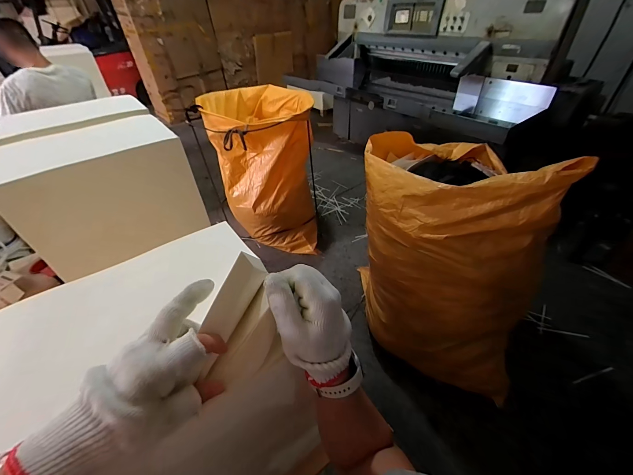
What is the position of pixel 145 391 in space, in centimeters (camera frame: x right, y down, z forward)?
(-13.4, 12.0, 21.8)

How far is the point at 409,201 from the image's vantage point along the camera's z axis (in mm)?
1091

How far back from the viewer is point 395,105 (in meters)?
2.424

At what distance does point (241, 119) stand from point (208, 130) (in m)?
0.457

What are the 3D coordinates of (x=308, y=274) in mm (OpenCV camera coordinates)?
(-8, 37, 278)

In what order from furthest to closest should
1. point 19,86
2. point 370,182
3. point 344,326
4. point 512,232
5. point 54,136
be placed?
point 19,86 → point 370,182 → point 512,232 → point 54,136 → point 344,326

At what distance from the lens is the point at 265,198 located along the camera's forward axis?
1823 millimetres

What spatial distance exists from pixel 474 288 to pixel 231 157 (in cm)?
152.2

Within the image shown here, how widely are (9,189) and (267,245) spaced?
5.216ft

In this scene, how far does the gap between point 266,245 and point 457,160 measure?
4.492 ft

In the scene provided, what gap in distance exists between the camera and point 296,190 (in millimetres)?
1940

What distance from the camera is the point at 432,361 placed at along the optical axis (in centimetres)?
144.5

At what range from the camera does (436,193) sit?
1006 mm

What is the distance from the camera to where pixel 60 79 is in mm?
1621

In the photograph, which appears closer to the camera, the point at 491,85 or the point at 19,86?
the point at 19,86

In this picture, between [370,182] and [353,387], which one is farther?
[370,182]

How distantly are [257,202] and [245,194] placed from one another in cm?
9.5

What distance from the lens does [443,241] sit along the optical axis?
1039 mm

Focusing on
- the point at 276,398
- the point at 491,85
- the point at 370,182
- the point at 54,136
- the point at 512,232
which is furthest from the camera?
the point at 491,85

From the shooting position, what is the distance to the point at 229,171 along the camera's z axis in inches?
70.91

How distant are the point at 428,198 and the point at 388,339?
788 millimetres

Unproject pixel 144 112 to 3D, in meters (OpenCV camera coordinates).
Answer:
(-0.522, -0.378, 0.847)

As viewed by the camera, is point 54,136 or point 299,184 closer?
point 54,136
